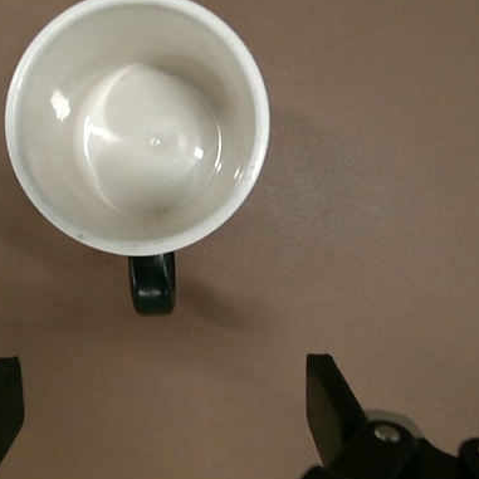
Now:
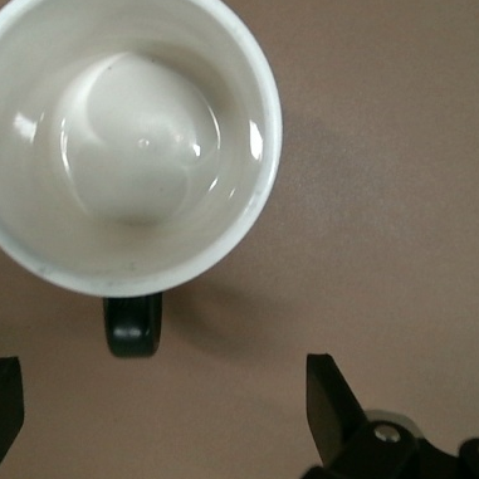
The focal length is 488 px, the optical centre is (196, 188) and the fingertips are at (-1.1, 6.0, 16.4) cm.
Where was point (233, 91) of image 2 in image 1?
[230, 95]
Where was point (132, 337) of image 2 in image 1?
[154, 296]
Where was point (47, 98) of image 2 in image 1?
[73, 103]
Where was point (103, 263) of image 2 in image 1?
[127, 233]
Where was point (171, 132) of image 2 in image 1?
[178, 132]
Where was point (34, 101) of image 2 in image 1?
[64, 104]
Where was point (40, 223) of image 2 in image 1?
[73, 204]
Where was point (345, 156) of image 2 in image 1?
[329, 146]
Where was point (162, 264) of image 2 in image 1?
[175, 231]
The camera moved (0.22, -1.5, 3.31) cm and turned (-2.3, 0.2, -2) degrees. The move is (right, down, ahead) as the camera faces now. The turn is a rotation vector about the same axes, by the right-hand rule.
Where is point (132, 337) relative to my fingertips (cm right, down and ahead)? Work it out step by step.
Same point in image 1: (154, 296)
Lens distortion: small
Without the rotation = (154, 296) rotated by (2.3, -0.2, 2) degrees = (149, 274)
Disparity in y = 274 - 337 = -63 px
Pixels from centre = 274 - 188 = 86 px
Depth = (focal length * move down - pixels from centre * move ahead) / disparity = (488 * (-1.5) - 86 * 3.31) / (-63) = (-732 - 284.66) / (-63) = -1016.66 / (-63) = 16.1 cm
Right of the camera = (x - centre x) * depth / focal length = (132 - 196) * 16.1 / 488 = -2.1 cm
Down from the camera = (y - centre y) * depth / focal length = (337 - 188) * 16.1 / 488 = 4.9 cm
Offset = (right, down, depth) - fingertips = (-2.1, 4.9, 16.1) - (-1.1, 6.0, 16.4) = (-1.0, -1.1, -0.3) cm
Is that point where the fingertips would close? maybe
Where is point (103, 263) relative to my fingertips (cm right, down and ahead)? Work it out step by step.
Same point in image 1: (127, 233)
Lens distortion: small
Without the rotation = (127, 233) rotated by (2.3, -0.2, 2) degrees = (124, 211)
Disparity in y = 211 - 263 = -52 px
Pixels from centre = 211 - 188 = 23 px
Depth = (focal length * move down - pixels from centre * move ahead) / disparity = (488 * (-1.5) - 23 * 3.31) / (-52) = (-732 - 76.13) / (-52) = -808.13 / (-52) = 15.5 cm
Right of the camera = (x - centre x) * depth / focal length = (103 - 196) * 15.5 / 488 = -3.0 cm
Down from the camera = (y - centre y) * depth / focal length = (263 - 188) * 15.5 / 488 = 2.4 cm
Offset = (right, down, depth) - fingertips = (-3.0, 2.4, 15.5) - (-1.1, 6.0, 16.4) = (-1.9, -3.6, -0.9) cm
Is that point where the fingertips would close? no
